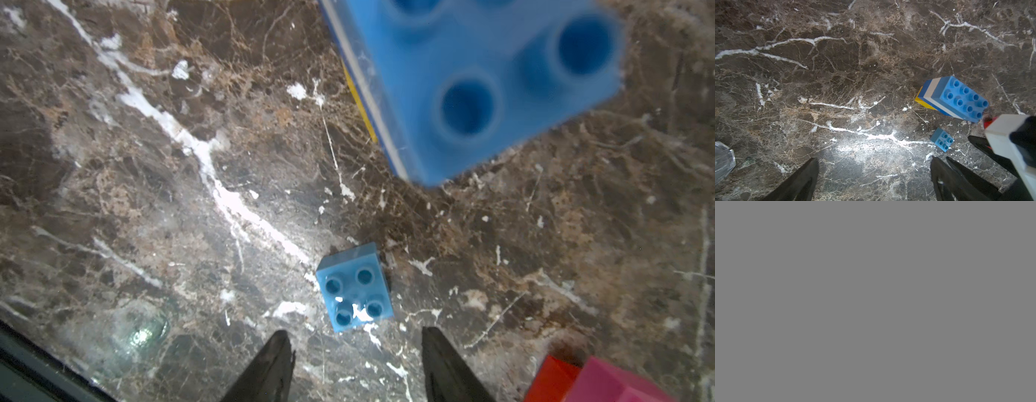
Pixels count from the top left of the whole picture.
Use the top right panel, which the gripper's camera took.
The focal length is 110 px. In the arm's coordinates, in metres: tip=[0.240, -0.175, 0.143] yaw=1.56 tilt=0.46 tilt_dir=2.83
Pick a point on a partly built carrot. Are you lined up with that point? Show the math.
Partly built carrot: at (958, 99)
Going straight down, the gripper lands at: (864, 125)
Error right in the image ≈ 0.109 m
Error up in the image ≈ 0.050 m
Image right, in the arm's axes = (cos(yaw), sin(yaw)) = (cos(1.56), sin(1.56)) = (0.011, 1.000)
Image up, in the arm's axes = (-sin(yaw), cos(yaw)) = (-1.000, 0.011)
Move = error right * image right + error up * image up = 0.109 * (0.011, 1.000) + 0.050 * (-1.000, 0.011) = (-0.049, 0.110) m
Target = tip + move = (0.240, -0.175) + (-0.049, 0.110) = (0.191, -0.065) m
Distance to move = sqrt((-0.049)^2 + 0.110^2) = 0.120 m
Lined up (within 0.02 m)? 0.120 >= 0.02, so no
